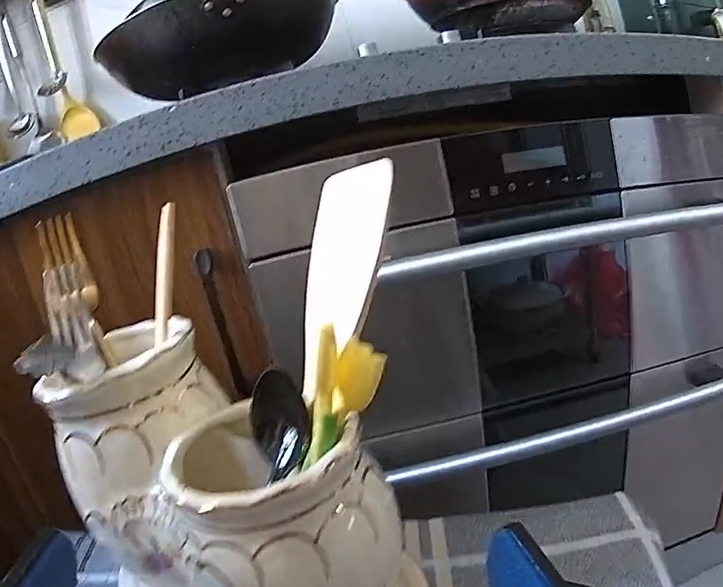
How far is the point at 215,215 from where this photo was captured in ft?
1.607

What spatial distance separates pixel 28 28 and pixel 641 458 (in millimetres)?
1270

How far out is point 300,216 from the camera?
499mm

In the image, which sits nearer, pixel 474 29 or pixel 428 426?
pixel 428 426

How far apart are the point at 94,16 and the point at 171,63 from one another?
48.1cm

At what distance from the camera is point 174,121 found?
437 millimetres

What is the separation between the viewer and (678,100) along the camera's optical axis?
1.942 ft

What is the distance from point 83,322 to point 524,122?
1.455 ft

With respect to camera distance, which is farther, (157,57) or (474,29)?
(474,29)

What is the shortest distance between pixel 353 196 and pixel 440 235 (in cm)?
30.4

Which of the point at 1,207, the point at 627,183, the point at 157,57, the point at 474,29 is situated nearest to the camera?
the point at 1,207

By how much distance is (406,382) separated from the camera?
0.550m

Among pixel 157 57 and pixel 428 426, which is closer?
pixel 428 426

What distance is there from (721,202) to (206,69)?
647mm

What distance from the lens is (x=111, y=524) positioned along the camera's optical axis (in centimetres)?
21.0

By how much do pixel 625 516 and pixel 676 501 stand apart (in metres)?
0.505

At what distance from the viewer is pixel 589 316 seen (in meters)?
0.558

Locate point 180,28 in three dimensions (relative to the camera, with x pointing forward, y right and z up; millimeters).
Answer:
(581, -201, 328)

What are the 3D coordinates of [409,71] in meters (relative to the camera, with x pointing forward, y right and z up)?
(0.451, 0.046, 0.194)

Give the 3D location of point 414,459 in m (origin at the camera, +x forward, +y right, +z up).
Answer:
(0.571, 0.060, -0.176)

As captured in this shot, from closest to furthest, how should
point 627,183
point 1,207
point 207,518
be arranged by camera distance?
point 207,518 < point 1,207 < point 627,183

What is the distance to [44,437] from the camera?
517mm

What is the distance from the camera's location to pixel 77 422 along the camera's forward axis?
209mm
